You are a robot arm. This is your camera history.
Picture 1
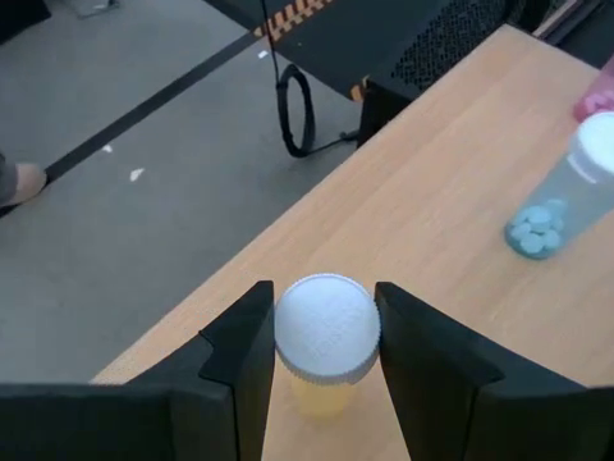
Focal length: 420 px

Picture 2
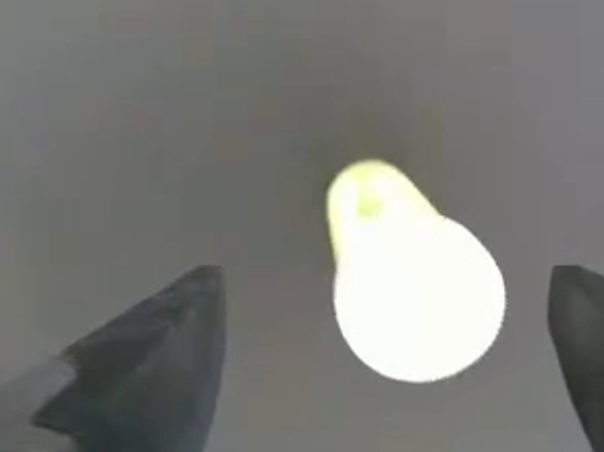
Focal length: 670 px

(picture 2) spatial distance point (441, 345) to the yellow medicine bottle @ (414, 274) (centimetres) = 1.3
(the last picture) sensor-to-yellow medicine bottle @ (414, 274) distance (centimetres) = 11.4
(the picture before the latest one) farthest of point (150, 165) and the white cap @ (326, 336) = point (150, 165)
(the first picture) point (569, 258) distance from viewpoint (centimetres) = 17.3
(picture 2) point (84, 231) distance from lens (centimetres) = 16.6
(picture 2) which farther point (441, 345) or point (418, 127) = point (418, 127)
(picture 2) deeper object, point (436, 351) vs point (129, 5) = point (129, 5)
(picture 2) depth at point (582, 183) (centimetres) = 17.3
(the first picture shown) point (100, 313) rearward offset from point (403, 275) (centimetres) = 101.3
